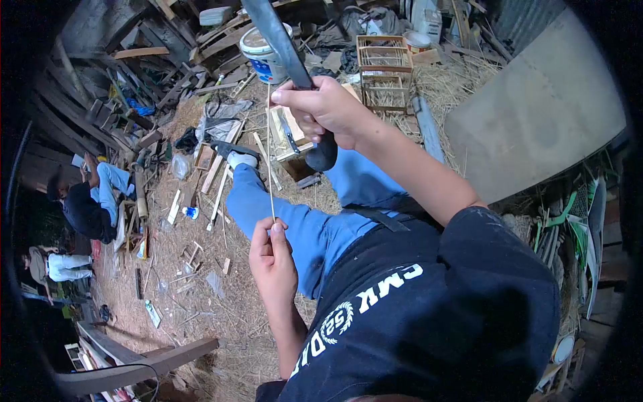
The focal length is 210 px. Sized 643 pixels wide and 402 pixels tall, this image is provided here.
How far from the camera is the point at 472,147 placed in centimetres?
71.6

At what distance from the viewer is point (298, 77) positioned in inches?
8.97

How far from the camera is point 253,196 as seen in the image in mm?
633

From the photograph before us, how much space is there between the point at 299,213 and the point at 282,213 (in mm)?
49

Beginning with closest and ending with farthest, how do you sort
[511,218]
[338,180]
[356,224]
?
1. [356,224]
2. [338,180]
3. [511,218]

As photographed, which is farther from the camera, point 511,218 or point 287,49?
point 511,218

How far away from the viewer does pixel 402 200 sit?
0.42 m

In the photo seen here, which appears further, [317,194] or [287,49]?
[317,194]

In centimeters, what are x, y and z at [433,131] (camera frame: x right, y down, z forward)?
(52.5, -34.5, 83.2)

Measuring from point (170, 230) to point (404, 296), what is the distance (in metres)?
1.40

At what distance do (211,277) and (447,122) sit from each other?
57.11 inches

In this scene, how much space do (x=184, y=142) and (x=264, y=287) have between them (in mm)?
1241

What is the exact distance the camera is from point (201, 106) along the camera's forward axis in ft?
3.85

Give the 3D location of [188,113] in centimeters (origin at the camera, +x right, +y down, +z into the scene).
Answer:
(-98.2, -66.1, 116.5)

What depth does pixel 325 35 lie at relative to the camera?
43.30 inches

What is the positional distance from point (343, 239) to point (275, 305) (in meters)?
0.21

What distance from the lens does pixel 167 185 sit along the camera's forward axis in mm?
1133

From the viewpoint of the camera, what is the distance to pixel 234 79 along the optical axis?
119.1 cm

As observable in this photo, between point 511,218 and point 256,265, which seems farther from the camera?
point 511,218

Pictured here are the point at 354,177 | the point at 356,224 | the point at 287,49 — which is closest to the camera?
the point at 287,49

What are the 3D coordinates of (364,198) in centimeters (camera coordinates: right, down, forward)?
(9.4, -1.3, 45.8)

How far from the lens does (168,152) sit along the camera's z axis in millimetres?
1070

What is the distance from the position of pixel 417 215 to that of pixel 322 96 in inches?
11.71
